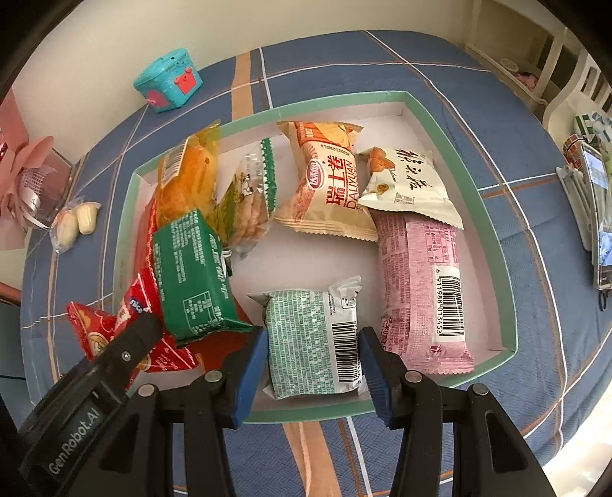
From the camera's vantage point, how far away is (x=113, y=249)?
0.674 feet

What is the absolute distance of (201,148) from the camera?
15.7 cm

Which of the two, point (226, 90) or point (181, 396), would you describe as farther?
point (226, 90)

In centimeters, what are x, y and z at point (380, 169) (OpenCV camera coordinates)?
(4.5, -6.4, 13.6)

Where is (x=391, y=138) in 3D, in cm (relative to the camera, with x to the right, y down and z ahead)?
(7.4, -11.8, 17.9)

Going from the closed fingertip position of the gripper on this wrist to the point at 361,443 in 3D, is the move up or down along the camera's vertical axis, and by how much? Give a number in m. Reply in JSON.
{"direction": "down", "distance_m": 0.084}

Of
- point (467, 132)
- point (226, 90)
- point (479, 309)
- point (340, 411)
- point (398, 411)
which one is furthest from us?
point (226, 90)

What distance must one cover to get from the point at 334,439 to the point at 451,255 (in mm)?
141

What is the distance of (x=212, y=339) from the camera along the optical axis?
0.433ft

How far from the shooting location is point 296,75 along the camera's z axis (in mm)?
224

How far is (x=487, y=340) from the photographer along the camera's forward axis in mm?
127

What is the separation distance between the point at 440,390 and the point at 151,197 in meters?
0.286

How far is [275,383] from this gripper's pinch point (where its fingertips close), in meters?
0.035

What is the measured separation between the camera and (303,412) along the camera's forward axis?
0.389 feet

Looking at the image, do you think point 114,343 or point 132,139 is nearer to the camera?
point 114,343

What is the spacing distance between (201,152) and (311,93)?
14.6cm

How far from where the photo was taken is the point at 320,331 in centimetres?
12.0

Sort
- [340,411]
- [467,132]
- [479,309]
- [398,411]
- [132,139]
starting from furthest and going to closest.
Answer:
[132,139] → [467,132] → [479,309] → [340,411] → [398,411]

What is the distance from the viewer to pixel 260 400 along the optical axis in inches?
5.60

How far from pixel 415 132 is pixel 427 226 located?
0.118m

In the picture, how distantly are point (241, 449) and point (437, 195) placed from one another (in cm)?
22.7

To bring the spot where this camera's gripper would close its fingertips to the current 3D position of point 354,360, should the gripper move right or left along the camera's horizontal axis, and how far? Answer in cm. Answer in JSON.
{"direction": "right", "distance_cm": 2.2}

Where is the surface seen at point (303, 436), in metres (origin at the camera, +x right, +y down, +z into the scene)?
(-0.005, 0.117, 0.134)

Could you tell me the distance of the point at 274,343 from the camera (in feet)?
0.398

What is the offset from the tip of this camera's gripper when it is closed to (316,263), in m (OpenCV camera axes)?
(0.003, -0.040, 0.032)

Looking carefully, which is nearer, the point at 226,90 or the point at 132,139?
the point at 226,90

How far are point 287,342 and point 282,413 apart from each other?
4.8cm
